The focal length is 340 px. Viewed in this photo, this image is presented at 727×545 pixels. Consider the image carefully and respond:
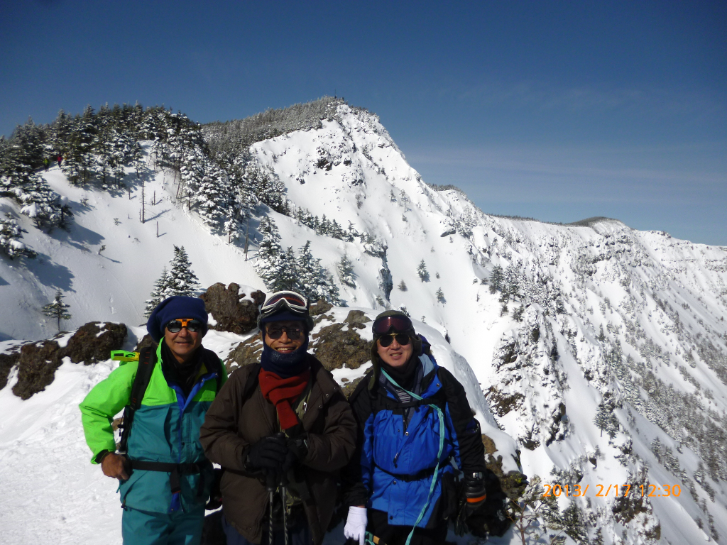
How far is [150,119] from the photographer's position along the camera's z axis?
48.1 m

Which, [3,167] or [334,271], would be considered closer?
[3,167]

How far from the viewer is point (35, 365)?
1258 cm

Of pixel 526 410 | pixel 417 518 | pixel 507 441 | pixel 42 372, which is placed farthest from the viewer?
pixel 526 410

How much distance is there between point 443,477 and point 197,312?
10.5ft

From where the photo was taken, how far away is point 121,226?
118 feet

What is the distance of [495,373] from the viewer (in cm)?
4391

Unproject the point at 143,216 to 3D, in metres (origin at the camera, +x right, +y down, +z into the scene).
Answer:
(-24.84, -6.38, 38.31)

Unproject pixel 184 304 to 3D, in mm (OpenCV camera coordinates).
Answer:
(-1881, 340, 3570)

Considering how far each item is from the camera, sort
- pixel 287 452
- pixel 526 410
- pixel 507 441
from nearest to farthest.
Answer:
pixel 287 452, pixel 507 441, pixel 526 410

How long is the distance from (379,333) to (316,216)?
63474 millimetres

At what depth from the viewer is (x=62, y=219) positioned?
102ft

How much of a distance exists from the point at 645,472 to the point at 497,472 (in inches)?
2406

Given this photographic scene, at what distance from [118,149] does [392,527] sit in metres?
50.8

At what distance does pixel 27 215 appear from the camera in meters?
28.8

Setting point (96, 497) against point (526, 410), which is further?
point (526, 410)

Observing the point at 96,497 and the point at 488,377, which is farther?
the point at 488,377

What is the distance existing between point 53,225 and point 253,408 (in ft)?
128

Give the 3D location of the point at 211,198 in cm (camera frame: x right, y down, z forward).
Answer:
(-1831, -896, 4094)

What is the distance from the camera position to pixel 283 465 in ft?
8.79

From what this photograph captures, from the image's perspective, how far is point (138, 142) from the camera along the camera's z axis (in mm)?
46688

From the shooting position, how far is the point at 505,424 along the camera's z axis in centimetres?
3722

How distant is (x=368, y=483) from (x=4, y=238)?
3540 centimetres
